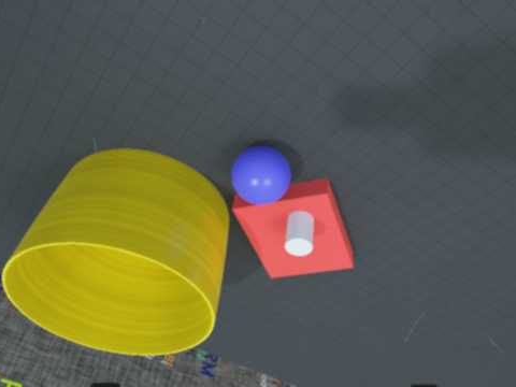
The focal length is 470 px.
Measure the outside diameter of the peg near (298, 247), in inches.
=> 0.6 inches
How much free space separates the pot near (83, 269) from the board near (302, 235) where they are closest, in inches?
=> 0.3 inches
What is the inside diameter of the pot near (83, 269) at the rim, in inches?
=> 4.4 inches
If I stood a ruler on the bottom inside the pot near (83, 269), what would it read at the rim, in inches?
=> 2.8 inches
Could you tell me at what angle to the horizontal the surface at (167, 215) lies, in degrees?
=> 88 deg
